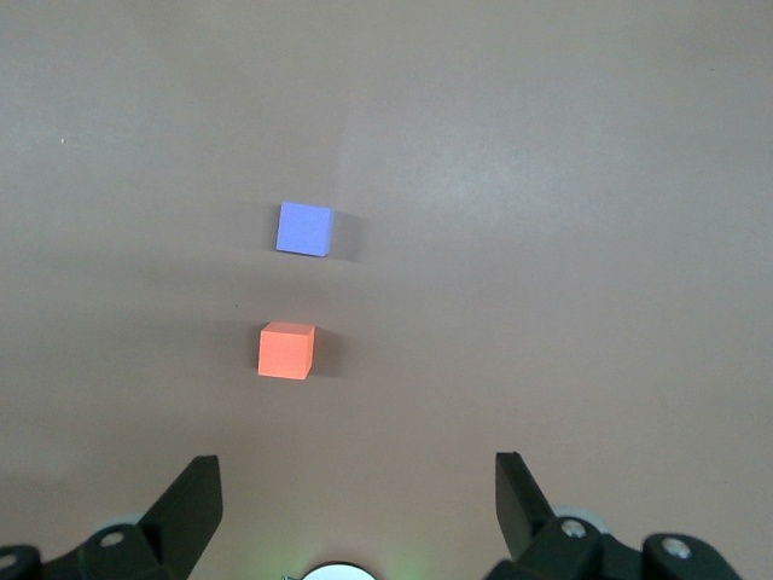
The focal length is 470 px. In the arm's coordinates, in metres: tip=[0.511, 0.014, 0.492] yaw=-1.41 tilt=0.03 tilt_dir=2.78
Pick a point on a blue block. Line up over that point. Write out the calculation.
Blue block: at (304, 224)
Spot straight below the gripper: (384, 283)
Gap right in the picture ≈ -0.095 m
Gap up in the picture ≈ 0.084 m
Picture right, in the arm's axes = (cos(yaw), sin(yaw)) = (cos(-1.41), sin(-1.41)) = (0.160, -0.987)
Picture up, in the arm's axes = (-sin(yaw), cos(yaw)) = (0.987, 0.160)
Move = gap right · picture right + gap up · picture up = -0.095 · (0.160, -0.987) + 0.084 · (0.987, 0.160) = (0.068, 0.107) m
Target = tip + move = (0.511, 0.014) + (0.068, 0.107) = (0.579, 0.121) m
Distance to move = √(0.068² + 0.107²) = 0.127 m
Lined up before the move (within 0.02 m)? 0.127 ≥ 0.02, so no
